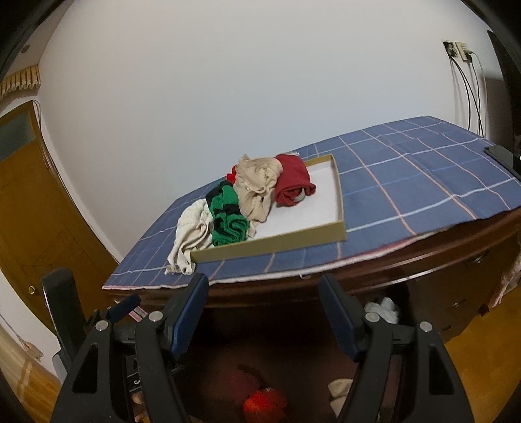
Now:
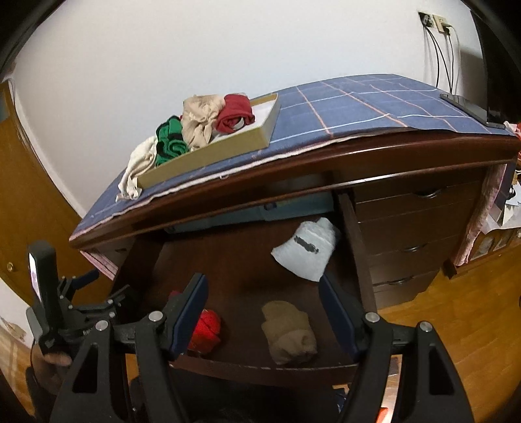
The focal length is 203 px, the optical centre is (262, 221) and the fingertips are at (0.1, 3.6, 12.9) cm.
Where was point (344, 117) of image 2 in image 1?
[413, 198]
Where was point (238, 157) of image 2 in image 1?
[314, 249]
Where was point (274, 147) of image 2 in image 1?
[354, 242]
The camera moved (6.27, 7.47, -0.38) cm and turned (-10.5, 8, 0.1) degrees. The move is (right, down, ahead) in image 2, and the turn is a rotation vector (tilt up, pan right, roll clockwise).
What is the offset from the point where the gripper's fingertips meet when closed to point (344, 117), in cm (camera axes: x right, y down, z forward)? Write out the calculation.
Same point in image 1: (413, 198)
Lens distortion: too large to triangulate
Depth by eye ≈ 25.0 cm
Right of the camera ≈ 12.0 cm
Down from the camera ≈ -15.1 cm
From the fingertips = (right, down, depth) - fingertips = (12.0, -15.1, 25.0) - (0.1, 3.6, 12.9) = (11.9, -18.7, 12.1) cm
Is that point where the fingertips would close? no
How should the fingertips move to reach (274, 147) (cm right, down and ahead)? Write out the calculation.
Same point in image 1: (354, 242)
Lens distortion: too large to triangulate
Depth by eye ≈ 24.3 cm
Right of the camera ≈ 1.5 cm
Down from the camera ≈ -9.3 cm
From the fingertips = (right, down, depth) - fingertips = (1.5, -9.3, 24.3) - (0.1, 3.6, 12.9) = (1.4, -12.9, 11.4) cm
Is that point where the fingertips would close? no
